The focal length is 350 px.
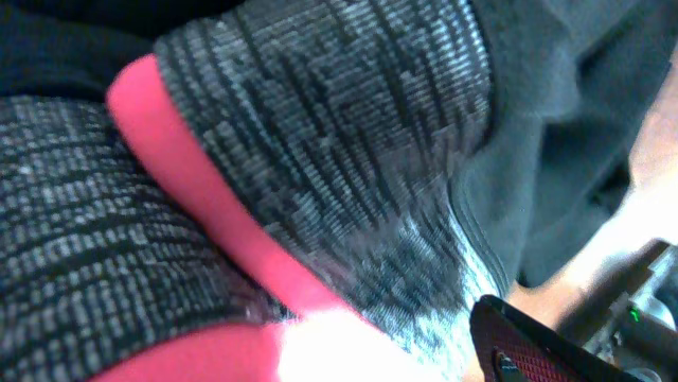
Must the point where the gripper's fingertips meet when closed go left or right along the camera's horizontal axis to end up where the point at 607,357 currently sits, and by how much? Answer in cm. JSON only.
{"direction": "right", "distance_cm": 30.0}

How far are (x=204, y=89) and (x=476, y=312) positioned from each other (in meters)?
0.086

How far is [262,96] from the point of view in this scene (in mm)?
67

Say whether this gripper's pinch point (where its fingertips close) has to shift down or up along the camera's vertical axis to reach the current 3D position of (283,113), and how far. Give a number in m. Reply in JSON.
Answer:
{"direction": "up", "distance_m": 0.049}

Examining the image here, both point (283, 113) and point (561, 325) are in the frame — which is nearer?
point (283, 113)

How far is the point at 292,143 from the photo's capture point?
2.78 inches

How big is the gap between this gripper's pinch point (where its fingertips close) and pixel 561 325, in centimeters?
37.1

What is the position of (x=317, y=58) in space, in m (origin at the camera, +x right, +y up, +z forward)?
(-0.005, 0.026, 0.068)

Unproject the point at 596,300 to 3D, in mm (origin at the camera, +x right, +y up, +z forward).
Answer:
(298, -128, 397)

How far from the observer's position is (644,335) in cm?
36.8

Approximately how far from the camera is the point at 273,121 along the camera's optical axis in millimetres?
68

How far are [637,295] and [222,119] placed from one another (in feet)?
1.686

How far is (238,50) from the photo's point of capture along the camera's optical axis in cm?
6.6

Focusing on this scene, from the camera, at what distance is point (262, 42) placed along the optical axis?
67 mm

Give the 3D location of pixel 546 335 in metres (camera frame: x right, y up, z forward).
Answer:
(0.041, -0.029, 0.068)

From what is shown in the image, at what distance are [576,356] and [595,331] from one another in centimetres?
39.6

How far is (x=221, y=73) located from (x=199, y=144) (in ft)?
0.047

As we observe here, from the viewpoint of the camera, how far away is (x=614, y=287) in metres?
0.414

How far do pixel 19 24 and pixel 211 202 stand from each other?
0.050 m

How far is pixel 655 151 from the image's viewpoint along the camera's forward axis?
0.345 m

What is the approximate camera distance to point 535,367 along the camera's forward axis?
0.218 feet

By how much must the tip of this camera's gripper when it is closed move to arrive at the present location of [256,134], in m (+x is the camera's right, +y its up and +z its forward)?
(-0.016, 0.045, -0.027)

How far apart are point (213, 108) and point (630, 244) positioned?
0.519 meters

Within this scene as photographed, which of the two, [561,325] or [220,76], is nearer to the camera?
[220,76]

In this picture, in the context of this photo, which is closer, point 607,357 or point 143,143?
point 143,143
